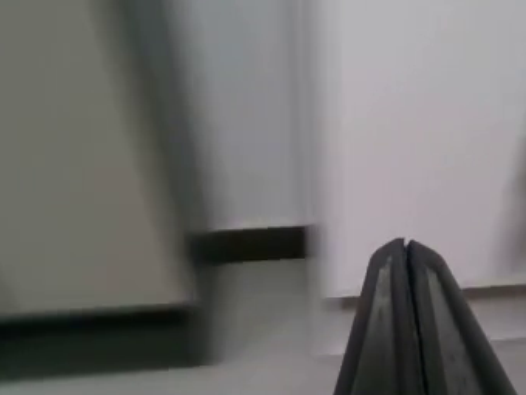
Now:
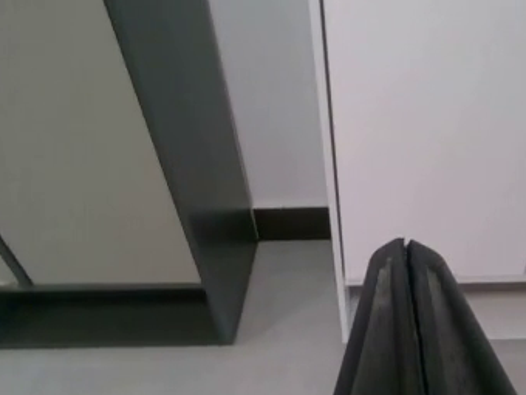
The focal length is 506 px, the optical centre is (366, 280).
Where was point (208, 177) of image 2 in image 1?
[183, 199]
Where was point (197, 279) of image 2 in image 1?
[179, 298]
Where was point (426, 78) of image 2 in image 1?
[417, 105]
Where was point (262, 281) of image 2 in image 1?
[230, 301]
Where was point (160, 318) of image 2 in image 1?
[128, 346]
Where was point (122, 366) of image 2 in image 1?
out of view
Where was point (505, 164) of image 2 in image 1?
[483, 183]
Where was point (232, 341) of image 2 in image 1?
[209, 364]
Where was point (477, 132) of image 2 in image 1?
[460, 154]
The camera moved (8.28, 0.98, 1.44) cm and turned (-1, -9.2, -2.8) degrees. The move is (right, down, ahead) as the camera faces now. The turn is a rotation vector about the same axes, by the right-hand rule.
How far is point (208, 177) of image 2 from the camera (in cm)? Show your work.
Match in image 1: (183, 199)
Lens distortion: small
With the camera's turn undone = (183, 199) rotated by (1, 9.2, 2.8) degrees = (274, 187)
Disparity in x = 274 - 208 = 66 px
Pixels from centre = 274 - 366 = -92 px
Depth = (focal length × move right - pixels from centre × move ahead) / disparity = (506 × 8.28 - (-92) × 1.44) / 66 = (4189.68 - (-132.48)) / 66 = 4322.16 / 66 = 65.5 cm
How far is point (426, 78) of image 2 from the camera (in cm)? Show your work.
Match in image 1: (417, 105)
Lens distortion: small
With the camera's turn undone = (417, 105) rotated by (1, 9.2, 2.8) degrees = (511, 94)
Disparity in x = 511 - 426 = 85 px
Pixels from centre = 511 - 366 = 145 px
Depth = (focal length × move right - pixels from centre × move ahead) / disparity = (506 × 8.28 - 145 × 1.44) / 85 = (4189.68 - 208.8) / 85 = 3980.88 / 85 = 46.8 cm
